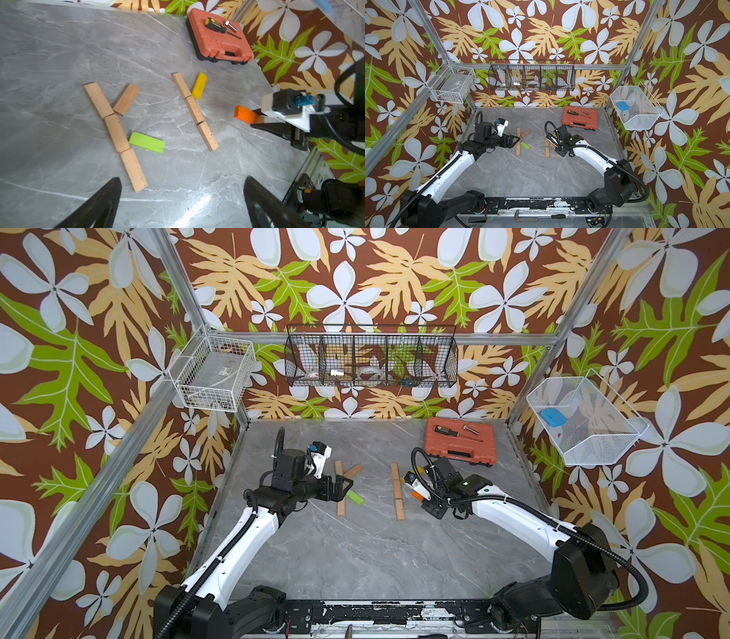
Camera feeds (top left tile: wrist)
Input: How far to the left or right of where the gripper is pointing is the yellow plank at (199, 85), in millimetres?
Output: right: 57
Input: Where is the orange plank at (246, 117) left-right relative to the gripper fingers, and how far, in millimetres?
Output: right: 156
Input: Tell me the sideways distance I'd have to cover to line up with the short plain plank at (126, 100). (in millimetres)
Output: left: 125
Input: How far is it, along the gripper's heading, from the fingertips to the short plain plank at (126, 100), in millimetres? Leave out the unit.
Output: 209
Input: If the end effector travels 500 mm straight along where it's pointed, does it stop short of the yellow plank at (199, 85)?
Output: No.
Input: Forward gap along the tool axis between gripper tips and the orange plank at (246, 117), in millimetres? Leave out the unit.
Output: 205
